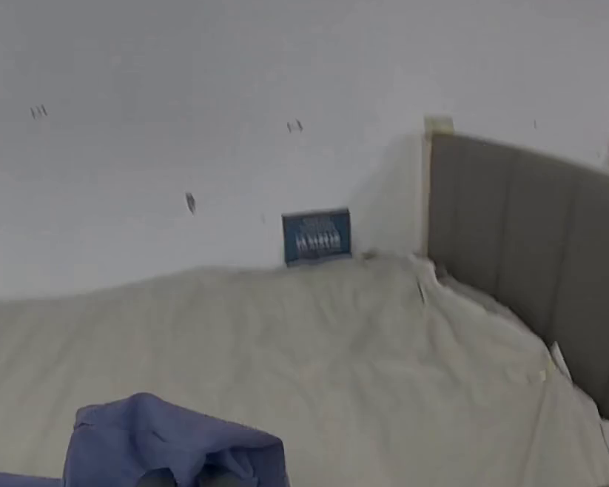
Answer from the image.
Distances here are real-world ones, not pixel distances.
Question: Next, the distance between the spot at <212, 194> and the spot at <485, 121>.
Answer: Around 769 mm.

Question: Can you see whether the spot at <345, 246> or the spot at <553, 348> is farther from the camera?
Answer: The more distant is the spot at <345, 246>.

Question: What's the distance between the spot at <553, 348> and the spot at <345, 246>?
Answer: Estimated: 625 mm.

Question: What's the distance from my viewpoint to the spot at <485, 121>?
Answer: Looks like 1099 mm.

Question: In terms of distance from the camera, does the spot at <89, 372> exceed the spot at <212, 194>?
Answer: no

Question: Tell me the distance from the viewpoint to the spot at <185, 8>.
Answer: Looks like 855 mm.

